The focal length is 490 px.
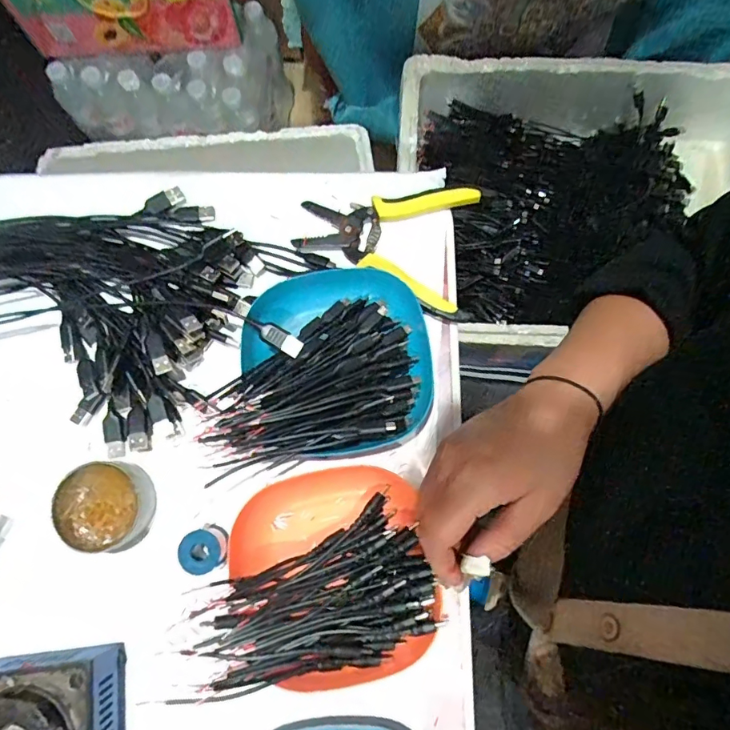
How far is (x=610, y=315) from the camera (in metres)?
0.337

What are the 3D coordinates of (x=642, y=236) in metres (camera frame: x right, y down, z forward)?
(0.400, -0.185, 0.714)

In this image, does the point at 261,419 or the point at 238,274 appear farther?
the point at 238,274

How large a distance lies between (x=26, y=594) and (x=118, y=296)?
235mm

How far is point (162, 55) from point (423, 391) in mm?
733

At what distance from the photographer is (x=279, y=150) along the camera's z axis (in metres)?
0.758

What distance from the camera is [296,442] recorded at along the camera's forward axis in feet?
1.139

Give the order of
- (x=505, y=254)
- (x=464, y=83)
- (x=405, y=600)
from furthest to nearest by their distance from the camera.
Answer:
(x=464, y=83)
(x=505, y=254)
(x=405, y=600)

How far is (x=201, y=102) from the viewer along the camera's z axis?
794 mm

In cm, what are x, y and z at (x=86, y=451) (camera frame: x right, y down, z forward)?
(-21.8, 6.7, 38.7)

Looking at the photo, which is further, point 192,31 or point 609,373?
point 192,31

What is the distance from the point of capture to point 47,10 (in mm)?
696

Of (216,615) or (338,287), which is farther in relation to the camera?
(338,287)

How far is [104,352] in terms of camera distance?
392 mm

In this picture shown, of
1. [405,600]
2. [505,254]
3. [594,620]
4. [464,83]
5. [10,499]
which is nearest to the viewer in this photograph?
[594,620]

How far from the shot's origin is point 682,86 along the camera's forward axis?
0.703 meters

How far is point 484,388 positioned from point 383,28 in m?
0.532

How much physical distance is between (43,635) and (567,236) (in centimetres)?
70.6

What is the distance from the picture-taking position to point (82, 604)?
1.211 ft

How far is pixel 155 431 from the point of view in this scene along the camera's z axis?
1.248 feet

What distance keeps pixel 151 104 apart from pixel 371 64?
1.182 ft

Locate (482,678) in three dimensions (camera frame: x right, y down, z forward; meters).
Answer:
(0.108, 0.290, 0.457)

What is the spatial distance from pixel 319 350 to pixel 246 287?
0.091 metres
